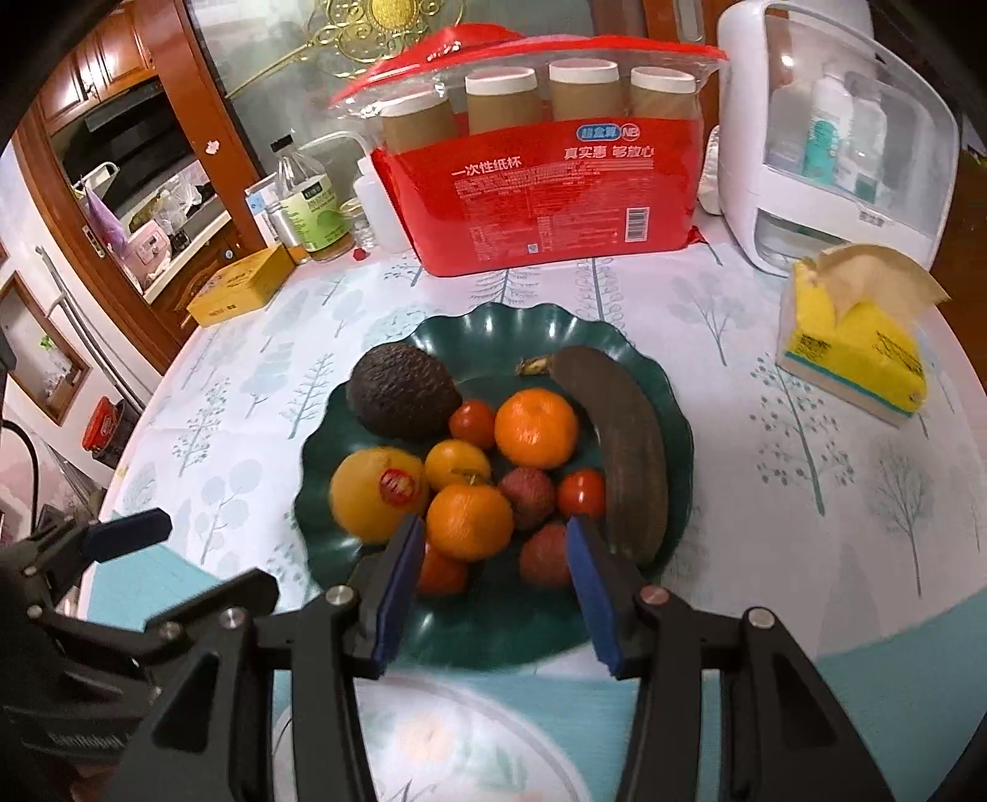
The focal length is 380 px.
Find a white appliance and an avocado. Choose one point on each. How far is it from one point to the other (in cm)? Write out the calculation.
White appliance: at (783, 218), depth ~ 21.5 cm
Avocado: at (402, 393), depth ~ 20.9 cm
Offset across the image ~ 33.8 cm
Depth offset = 21.5 - 20.9 = 0.6 cm
Distance = sqrt(offset across the image**2 + depth offset**2) = sqrt(33.8**2 + 0.6**2) = 33.8 cm
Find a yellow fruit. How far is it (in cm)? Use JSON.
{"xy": [378, 485], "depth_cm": 17.8}
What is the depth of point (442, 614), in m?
0.174
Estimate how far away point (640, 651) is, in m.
0.065
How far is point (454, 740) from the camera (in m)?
0.142
